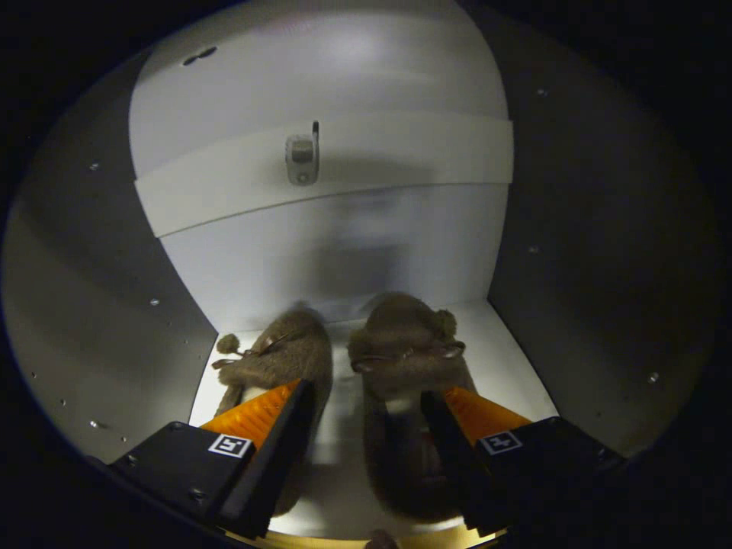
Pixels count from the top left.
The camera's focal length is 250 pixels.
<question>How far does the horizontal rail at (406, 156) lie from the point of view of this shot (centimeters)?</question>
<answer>16.3 cm</answer>
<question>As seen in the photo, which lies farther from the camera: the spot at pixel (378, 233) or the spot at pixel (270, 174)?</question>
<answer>The spot at pixel (378, 233)</answer>
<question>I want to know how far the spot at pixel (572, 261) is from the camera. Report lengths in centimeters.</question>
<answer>12.3 cm</answer>
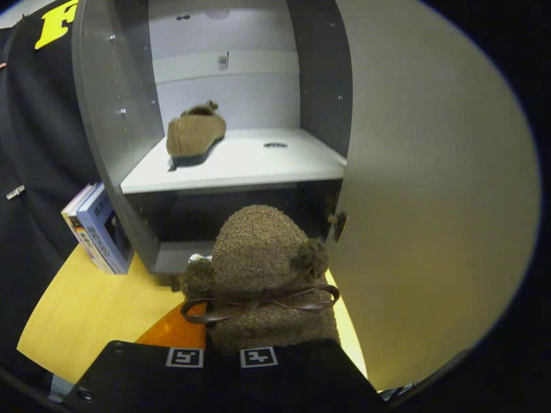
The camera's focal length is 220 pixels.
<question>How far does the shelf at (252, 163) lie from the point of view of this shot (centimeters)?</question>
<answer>30.9 cm</answer>
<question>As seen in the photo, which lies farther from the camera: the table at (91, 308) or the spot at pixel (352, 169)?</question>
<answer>The table at (91, 308)</answer>
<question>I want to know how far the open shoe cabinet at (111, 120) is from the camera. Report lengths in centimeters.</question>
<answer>22.6 cm</answer>
